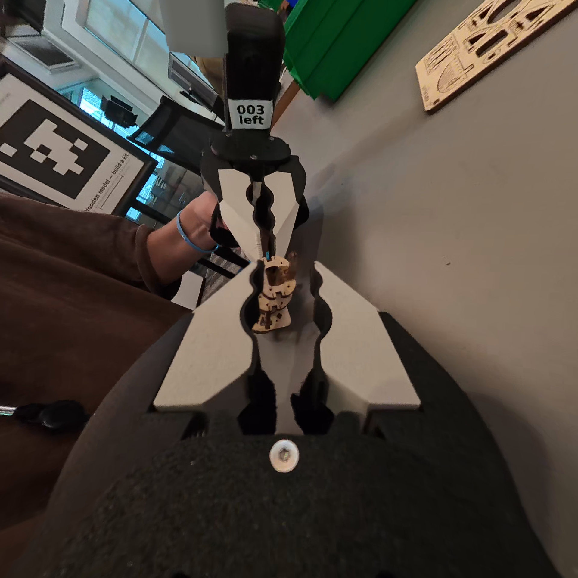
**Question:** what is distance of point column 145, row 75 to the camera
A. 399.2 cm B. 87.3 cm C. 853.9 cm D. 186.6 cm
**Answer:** A. 399.2 cm

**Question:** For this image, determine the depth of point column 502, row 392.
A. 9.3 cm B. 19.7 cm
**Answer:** A. 9.3 cm

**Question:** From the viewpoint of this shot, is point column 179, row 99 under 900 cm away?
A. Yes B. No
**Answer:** A. Yes

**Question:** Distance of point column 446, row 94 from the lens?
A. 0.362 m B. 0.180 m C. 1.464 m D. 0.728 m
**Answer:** B. 0.180 m

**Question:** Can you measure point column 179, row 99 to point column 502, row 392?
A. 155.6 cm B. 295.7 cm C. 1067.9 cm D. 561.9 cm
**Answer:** D. 561.9 cm

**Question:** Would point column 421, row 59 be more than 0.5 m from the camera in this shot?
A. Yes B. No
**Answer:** B. No

